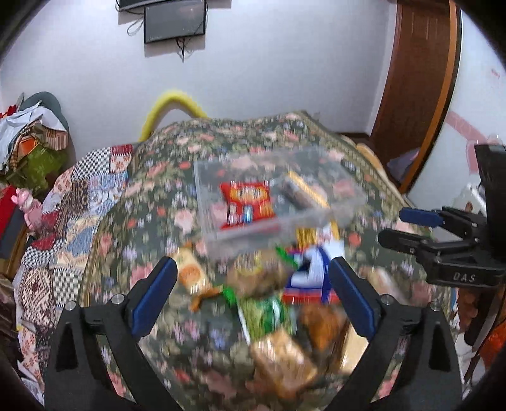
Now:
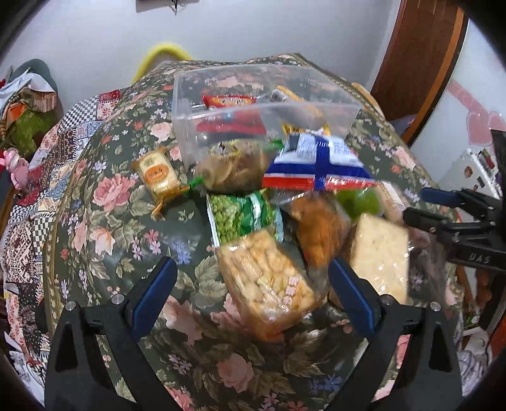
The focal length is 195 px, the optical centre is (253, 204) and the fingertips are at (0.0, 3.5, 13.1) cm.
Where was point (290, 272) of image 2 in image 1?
[301, 357]
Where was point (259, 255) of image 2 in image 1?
[279, 349]
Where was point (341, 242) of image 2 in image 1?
[338, 332]
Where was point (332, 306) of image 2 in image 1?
[330, 372]
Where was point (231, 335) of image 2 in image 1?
[259, 394]
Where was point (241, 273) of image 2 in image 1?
[268, 361]
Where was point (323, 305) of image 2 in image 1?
[323, 374]
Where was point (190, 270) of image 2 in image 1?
[226, 352]
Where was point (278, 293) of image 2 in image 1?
[293, 371]
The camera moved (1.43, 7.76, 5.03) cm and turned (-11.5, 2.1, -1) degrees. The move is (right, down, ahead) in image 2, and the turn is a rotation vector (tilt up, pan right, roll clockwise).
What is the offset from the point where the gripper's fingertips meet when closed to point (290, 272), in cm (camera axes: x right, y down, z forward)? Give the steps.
In image 1: (301, 357)
Lens distortion: too large to triangulate
Depth by eye ≈ 12.7 cm
Right of the camera ≈ 2.5 cm
Down from the camera ≈ 4.7 cm
From the fingertips = (right, down, depth) − fingertips = (2.5, 4.7, 12.7) − (0.0, 3.5, 13.1) = (2.5, 1.2, -0.4) cm
Would closing now pinch that exact spot? maybe
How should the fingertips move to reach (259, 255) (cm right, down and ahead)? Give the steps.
In image 1: (279, 349)
Lens distortion: too large to triangulate
Depth by eye ≈ 13.4 cm
Right of the camera ≈ 0.4 cm
Down from the camera ≈ 3.7 cm
From the fingertips = (right, down, depth) − fingertips = (0.4, 3.7, 13.4) − (0.0, 3.5, 13.1) = (0.4, 0.2, 0.3) cm
Would closing now pinch that exact spot? yes
